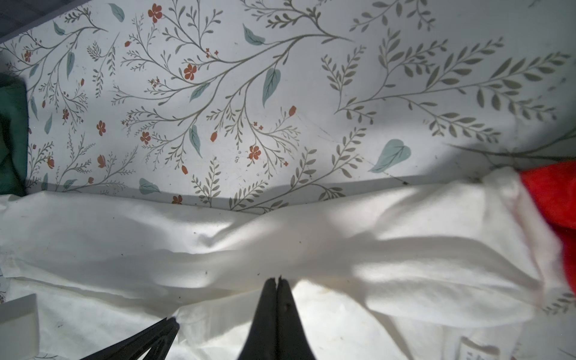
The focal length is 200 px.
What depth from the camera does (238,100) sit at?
7.74 inches

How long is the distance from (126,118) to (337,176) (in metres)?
0.250

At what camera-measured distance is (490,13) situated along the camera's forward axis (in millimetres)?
136

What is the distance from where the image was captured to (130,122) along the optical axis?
0.240m

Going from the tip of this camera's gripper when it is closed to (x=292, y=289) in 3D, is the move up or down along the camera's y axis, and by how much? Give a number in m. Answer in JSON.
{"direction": "down", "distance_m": 0.037}

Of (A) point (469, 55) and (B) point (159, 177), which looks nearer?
(A) point (469, 55)

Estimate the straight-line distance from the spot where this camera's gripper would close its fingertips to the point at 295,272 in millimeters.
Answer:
81

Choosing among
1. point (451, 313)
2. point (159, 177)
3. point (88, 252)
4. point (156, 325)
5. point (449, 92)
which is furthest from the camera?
point (88, 252)

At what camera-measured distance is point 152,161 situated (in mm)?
234

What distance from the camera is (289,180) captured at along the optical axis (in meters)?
0.187

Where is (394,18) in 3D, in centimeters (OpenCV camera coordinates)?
(8.8, -11.2, 15.3)

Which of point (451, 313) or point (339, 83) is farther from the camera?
point (339, 83)

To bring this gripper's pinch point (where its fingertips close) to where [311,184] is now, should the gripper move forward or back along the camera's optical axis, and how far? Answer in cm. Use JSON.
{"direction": "forward", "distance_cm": 8.7}

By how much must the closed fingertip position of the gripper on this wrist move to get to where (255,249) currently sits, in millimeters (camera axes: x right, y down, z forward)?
(-19, 12, 87)

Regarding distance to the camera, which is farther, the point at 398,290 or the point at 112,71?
the point at 112,71

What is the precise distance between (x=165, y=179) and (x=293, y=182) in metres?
0.149

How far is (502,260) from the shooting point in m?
0.117

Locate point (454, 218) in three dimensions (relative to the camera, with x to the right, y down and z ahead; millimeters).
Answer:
(111, 25, 127)

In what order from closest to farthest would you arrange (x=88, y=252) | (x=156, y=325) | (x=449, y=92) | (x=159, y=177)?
(x=449, y=92) < (x=156, y=325) < (x=159, y=177) < (x=88, y=252)

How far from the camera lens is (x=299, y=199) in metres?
0.185

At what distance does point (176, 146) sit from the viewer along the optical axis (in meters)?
0.223

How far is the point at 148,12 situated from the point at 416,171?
0.306 metres

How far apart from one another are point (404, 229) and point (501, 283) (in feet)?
0.171

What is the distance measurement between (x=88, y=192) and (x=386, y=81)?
0.369 metres

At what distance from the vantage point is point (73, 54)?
26.1cm

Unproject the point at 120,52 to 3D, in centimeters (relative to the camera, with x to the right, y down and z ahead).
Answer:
(-18.5, -13.6, 23.7)

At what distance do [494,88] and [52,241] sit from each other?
1.753 ft
